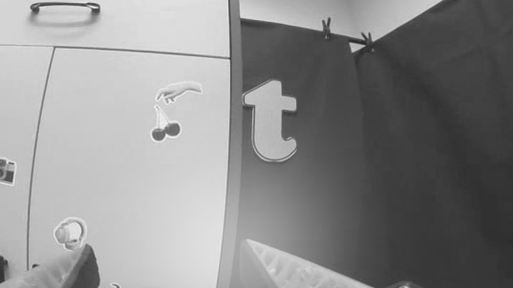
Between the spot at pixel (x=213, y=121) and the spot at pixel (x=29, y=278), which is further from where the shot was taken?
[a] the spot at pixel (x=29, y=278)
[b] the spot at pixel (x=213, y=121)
b
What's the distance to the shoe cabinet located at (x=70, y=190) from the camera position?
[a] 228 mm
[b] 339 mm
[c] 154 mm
b
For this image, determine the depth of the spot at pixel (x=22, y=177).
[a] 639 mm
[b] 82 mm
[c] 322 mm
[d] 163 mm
c
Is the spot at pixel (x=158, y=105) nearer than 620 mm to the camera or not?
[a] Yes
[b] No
a
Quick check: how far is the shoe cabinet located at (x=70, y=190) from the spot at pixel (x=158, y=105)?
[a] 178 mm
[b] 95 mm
a
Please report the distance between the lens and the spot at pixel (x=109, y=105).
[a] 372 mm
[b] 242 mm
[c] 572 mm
a
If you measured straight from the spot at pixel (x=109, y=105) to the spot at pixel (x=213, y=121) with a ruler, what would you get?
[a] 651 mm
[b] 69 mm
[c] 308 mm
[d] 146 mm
d
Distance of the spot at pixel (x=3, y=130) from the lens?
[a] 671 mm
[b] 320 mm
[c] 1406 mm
b
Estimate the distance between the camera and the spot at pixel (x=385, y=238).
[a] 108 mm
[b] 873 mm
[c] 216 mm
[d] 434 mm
b
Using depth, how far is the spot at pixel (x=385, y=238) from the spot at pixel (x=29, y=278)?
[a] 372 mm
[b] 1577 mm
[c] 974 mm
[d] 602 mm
c
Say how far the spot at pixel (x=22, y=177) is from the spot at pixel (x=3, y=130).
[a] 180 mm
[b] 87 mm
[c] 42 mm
b
